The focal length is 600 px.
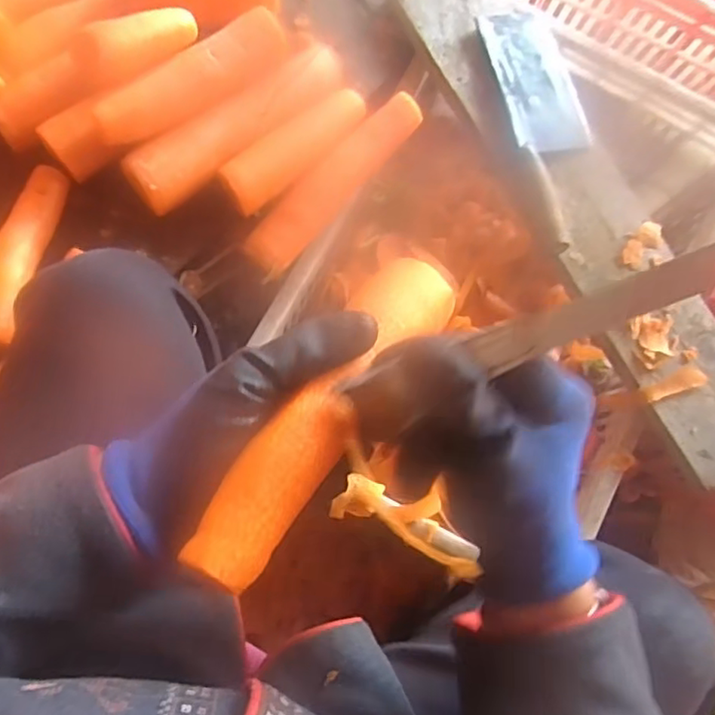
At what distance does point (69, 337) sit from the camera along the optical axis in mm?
429

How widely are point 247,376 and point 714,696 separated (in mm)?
390

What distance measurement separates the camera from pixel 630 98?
670mm

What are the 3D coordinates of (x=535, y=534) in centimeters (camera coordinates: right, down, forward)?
(8.0, 8.1, 27.1)

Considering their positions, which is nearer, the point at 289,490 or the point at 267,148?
the point at 289,490

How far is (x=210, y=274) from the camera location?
0.544 m

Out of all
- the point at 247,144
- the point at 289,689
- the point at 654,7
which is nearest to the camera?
the point at 289,689

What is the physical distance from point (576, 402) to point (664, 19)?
628mm

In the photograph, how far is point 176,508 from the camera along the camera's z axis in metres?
0.268

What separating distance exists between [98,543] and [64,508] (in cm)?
2.1

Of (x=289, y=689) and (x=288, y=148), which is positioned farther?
(x=288, y=148)

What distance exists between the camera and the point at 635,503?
0.870 metres

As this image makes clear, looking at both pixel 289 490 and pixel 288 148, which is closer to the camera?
pixel 289 490

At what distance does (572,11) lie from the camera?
767 mm

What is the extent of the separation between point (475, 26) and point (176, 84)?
0.295 meters

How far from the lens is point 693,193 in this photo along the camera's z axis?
70.8 cm

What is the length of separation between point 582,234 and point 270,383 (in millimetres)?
415

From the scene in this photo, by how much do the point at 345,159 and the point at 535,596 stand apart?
1.334ft

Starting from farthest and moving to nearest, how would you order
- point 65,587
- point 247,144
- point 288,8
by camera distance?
point 288,8
point 247,144
point 65,587

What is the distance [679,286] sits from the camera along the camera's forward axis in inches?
10.41

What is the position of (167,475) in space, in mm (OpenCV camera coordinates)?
(-87, 54, 266)

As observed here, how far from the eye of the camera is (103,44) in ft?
1.608

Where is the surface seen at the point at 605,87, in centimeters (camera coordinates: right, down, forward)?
(25.3, -27.4, 66.8)
